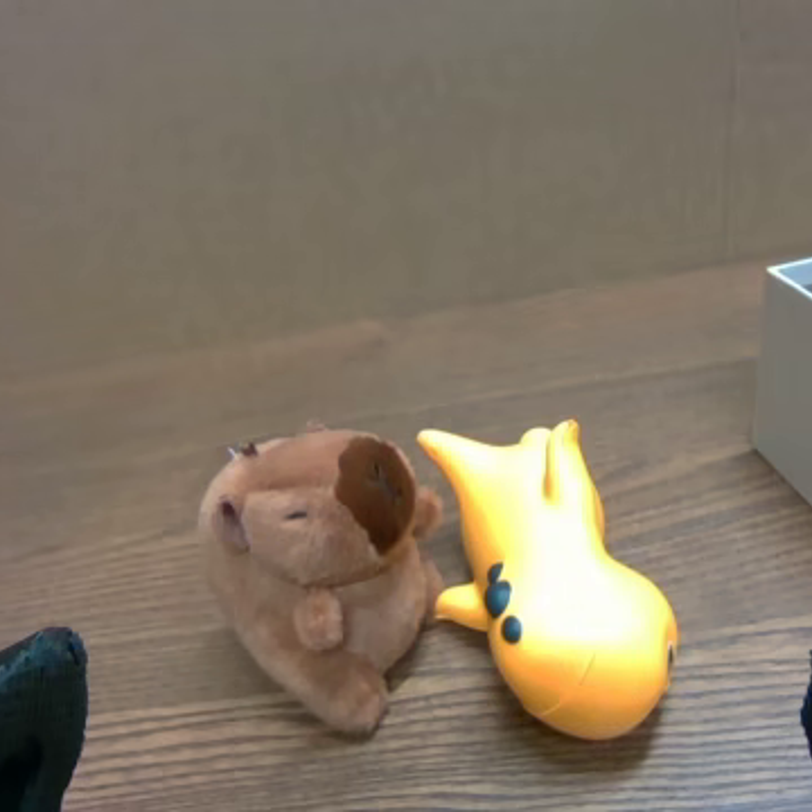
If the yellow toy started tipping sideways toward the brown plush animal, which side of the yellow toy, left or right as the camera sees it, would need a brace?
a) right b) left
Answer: b
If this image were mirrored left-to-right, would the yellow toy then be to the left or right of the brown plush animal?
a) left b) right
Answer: a
